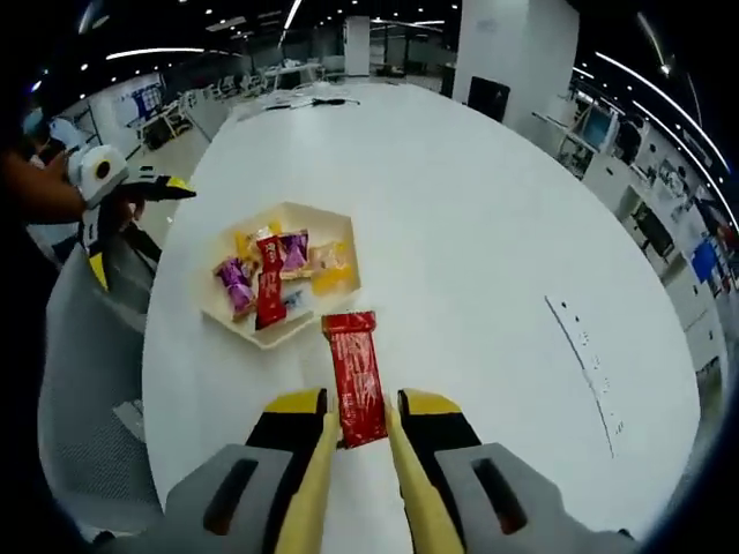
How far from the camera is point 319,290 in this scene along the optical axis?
27.4cm

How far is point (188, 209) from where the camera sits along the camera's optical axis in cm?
40.7

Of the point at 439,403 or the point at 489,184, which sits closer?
the point at 439,403

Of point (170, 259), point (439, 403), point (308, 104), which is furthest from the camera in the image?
point (308, 104)

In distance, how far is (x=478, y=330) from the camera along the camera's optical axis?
26.0 centimetres

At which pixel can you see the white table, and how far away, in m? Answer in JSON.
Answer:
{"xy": [497, 231], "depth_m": 0.359}

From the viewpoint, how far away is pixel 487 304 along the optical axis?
0.28 meters

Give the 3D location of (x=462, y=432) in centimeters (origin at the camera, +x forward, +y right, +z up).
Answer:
(6.6, 3.3, -5.0)

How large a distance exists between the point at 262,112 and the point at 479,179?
3.184ft

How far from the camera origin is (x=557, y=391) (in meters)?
0.20

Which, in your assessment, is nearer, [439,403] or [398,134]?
[439,403]

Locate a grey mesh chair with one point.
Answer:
[81, 381]

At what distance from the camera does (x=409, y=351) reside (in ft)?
0.81

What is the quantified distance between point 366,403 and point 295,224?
0.953 ft

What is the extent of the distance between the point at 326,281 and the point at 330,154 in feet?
1.24

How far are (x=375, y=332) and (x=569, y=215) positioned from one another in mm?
547

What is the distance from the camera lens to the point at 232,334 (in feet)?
0.84

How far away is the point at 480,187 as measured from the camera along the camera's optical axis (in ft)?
1.43

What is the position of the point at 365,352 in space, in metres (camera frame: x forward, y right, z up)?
(0.150, 0.000, -0.044)
